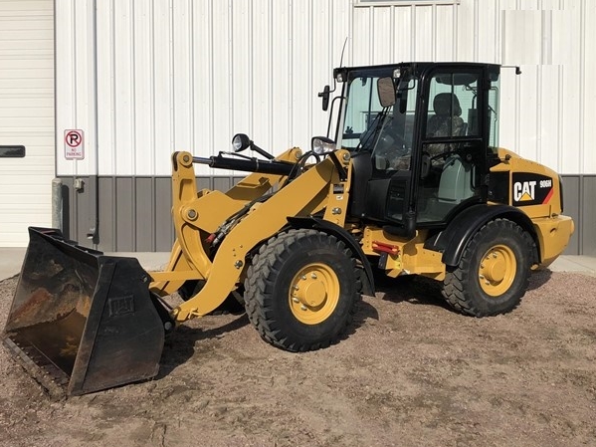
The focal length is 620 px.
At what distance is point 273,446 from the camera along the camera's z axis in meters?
3.52

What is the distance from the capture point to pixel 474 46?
32.4ft

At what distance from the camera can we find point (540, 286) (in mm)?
7627

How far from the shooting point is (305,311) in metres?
5.02

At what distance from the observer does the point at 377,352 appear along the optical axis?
511cm

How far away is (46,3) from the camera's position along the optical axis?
10.4m

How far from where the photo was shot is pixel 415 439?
11.9ft

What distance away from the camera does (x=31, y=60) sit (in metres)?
10.5

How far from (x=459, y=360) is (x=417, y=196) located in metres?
1.51

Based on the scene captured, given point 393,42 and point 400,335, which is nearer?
point 400,335

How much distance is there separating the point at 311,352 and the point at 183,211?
156 centimetres

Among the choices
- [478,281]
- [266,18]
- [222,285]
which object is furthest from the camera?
[266,18]

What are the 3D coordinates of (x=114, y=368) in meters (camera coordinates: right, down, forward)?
(-1.22, 0.97, 4.12)

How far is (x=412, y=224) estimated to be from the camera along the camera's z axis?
562 centimetres

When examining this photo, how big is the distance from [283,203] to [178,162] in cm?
93

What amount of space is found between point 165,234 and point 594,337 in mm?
6581

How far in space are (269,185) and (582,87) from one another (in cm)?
634

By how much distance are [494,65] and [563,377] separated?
122 inches

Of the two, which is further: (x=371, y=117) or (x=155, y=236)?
(x=155, y=236)

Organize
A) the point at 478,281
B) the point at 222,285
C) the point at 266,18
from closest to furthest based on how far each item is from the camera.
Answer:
the point at 222,285 → the point at 478,281 → the point at 266,18

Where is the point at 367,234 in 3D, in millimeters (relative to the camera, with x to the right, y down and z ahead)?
(687, 108, 6097)

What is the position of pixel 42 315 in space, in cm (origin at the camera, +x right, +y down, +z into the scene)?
(-214, 77, 516)

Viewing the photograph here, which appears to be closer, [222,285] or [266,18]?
[222,285]
